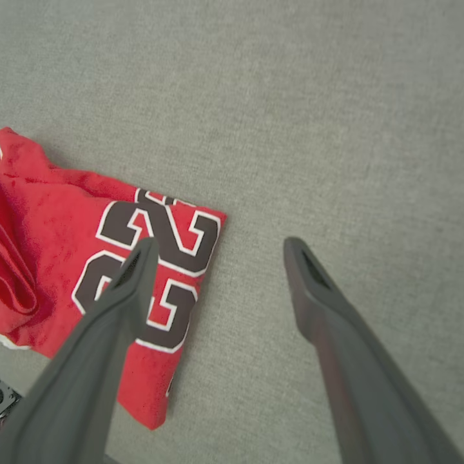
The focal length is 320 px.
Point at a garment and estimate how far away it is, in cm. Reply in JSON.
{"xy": [53, 223], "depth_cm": 22.1}
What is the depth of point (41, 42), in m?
0.319
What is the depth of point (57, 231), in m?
0.218
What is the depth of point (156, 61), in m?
0.262
